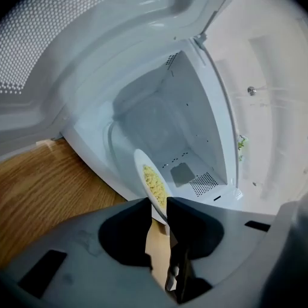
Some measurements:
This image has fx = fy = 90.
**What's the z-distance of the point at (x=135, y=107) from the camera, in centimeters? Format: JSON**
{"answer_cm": 31.1}

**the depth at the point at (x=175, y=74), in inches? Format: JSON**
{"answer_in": 5.0}

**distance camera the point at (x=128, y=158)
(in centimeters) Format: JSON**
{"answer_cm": 18.2}

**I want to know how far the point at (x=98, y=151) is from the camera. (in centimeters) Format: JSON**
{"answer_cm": 13.7}

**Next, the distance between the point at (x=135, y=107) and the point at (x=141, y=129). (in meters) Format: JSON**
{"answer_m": 0.085}

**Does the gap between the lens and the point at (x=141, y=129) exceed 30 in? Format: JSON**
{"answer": false}

